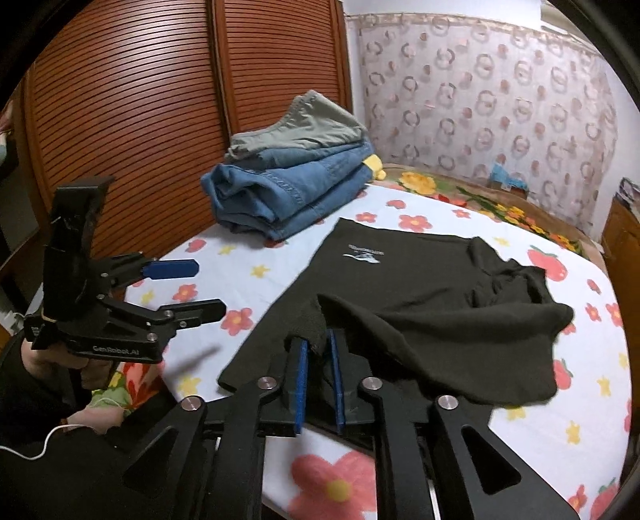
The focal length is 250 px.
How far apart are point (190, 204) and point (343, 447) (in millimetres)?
906

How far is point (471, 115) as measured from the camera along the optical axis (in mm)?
1484

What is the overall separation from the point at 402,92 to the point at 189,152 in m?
1.949

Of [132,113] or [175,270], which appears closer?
[175,270]

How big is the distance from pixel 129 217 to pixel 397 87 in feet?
7.390

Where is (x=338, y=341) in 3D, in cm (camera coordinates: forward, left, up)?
(10.9, -0.9, -2.9)

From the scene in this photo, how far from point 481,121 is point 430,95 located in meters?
0.475

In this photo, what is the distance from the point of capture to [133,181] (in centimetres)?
61.4

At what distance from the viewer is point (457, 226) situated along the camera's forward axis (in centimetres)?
33.4

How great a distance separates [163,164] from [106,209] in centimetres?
23.9

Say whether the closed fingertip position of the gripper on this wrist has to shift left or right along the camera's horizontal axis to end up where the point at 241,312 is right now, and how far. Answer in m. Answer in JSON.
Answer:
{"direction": "left", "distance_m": 0.078}

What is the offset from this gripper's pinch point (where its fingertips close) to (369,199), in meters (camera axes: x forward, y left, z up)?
(0.294, -0.086, 0.166)

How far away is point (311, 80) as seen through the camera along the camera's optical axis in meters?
0.999

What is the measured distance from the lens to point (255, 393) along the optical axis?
0.073m

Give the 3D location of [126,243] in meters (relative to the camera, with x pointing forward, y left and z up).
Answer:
(0.666, 0.626, 0.100)

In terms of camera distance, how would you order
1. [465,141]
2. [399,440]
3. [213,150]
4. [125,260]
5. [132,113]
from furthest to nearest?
[465,141] > [213,150] > [132,113] > [125,260] > [399,440]

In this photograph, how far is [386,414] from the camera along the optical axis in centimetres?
6.3

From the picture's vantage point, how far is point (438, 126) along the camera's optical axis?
174.2cm

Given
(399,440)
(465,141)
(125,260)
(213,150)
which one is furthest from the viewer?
(465,141)

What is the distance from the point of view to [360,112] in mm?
2095

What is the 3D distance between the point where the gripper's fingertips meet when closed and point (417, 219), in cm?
29.6

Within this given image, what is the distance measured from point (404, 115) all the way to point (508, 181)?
106.6 cm

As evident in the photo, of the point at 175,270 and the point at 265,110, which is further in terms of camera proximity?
the point at 265,110

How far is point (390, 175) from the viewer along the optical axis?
1235 mm

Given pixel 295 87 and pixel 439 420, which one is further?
pixel 295 87

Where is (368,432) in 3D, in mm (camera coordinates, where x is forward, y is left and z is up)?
(67, -15, -48)

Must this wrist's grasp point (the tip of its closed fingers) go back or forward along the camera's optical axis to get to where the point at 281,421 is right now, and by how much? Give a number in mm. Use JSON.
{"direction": "back", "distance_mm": 65}
